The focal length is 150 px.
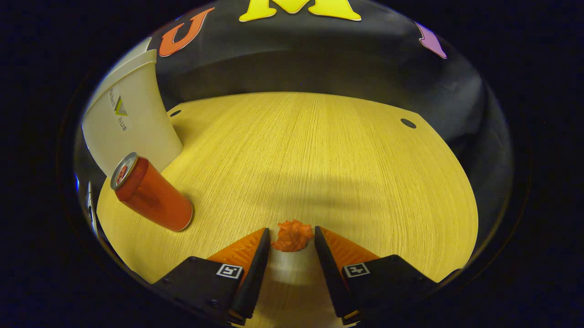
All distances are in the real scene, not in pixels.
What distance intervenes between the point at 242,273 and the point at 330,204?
132mm

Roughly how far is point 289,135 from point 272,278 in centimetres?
25.2

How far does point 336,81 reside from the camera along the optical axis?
37.7 centimetres

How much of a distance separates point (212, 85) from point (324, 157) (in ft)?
1.754

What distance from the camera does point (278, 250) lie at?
0.426 feet

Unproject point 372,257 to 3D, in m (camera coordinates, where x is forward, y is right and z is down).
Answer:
(0.076, 0.058, 0.074)

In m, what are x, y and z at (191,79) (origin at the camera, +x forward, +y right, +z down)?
(0.371, -0.403, -0.402)

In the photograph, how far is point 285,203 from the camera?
0.564 feet

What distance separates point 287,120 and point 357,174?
0.198 metres

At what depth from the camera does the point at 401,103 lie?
1.230 feet

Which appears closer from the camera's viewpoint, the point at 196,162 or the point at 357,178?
the point at 357,178

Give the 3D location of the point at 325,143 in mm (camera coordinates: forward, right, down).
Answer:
(247, 58, -49)

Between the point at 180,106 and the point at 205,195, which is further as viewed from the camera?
the point at 180,106

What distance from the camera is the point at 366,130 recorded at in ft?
0.919

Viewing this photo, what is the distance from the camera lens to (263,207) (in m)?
0.168

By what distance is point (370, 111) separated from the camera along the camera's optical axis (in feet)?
1.150

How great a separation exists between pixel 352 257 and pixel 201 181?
0.223m

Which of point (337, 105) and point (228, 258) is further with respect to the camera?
point (337, 105)

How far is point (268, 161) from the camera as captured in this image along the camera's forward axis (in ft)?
0.724

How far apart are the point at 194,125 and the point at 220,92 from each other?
24.3cm

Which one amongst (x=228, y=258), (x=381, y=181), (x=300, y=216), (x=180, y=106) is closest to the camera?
(x=228, y=258)

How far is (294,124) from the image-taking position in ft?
0.962

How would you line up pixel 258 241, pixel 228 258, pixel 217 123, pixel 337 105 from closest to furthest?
pixel 228 258 → pixel 258 241 → pixel 217 123 → pixel 337 105
